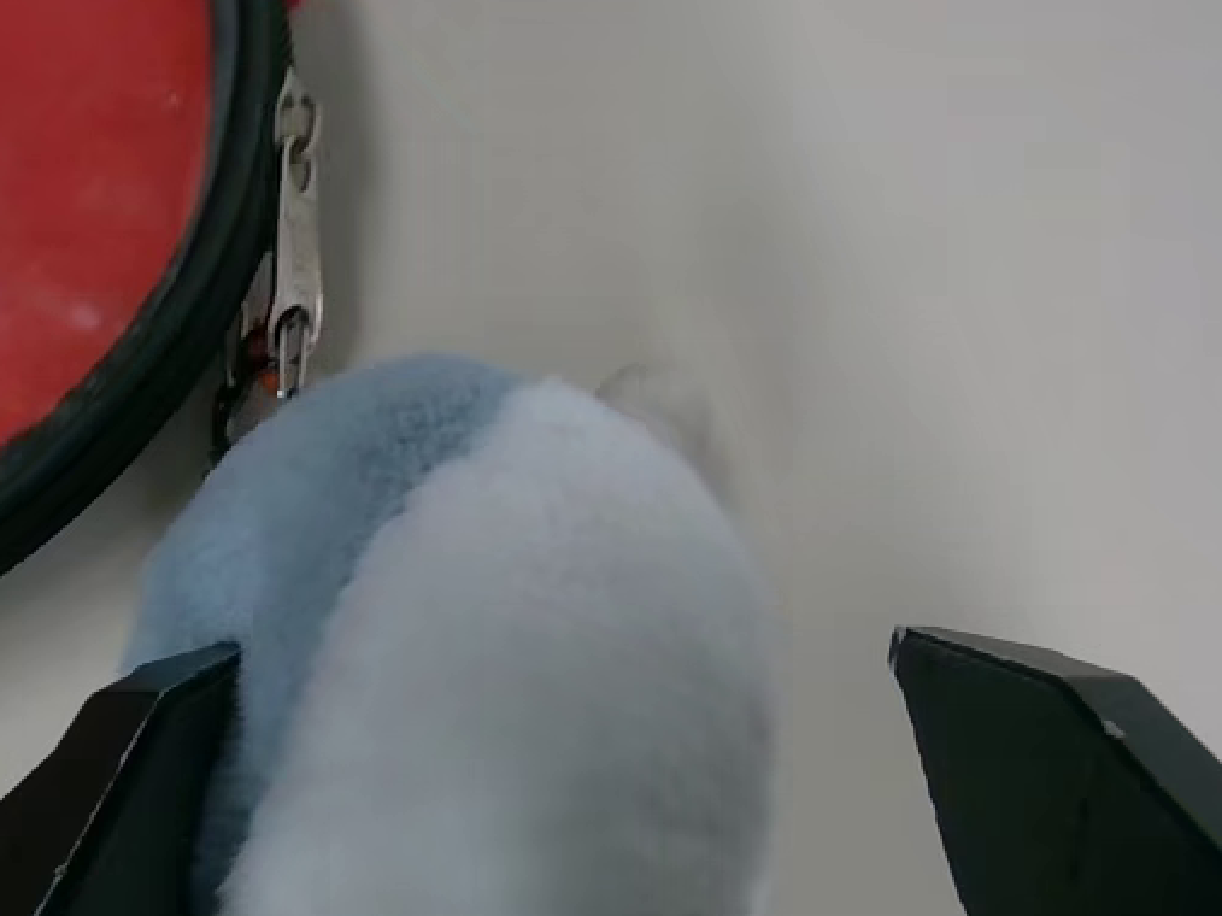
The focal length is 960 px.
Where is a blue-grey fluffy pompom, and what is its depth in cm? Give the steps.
Location: (485, 738)
Edge pixels: (232, 744), (772, 744)
Size in pixels = 772 − 232 = 540 px
Real size ≈ 5.0 cm
Depth = focal length × real size / size in pixels = 960 × 5.0 / 540 = 8.9 cm
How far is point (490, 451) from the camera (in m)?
0.093
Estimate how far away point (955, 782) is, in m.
0.091
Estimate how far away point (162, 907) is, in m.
0.075
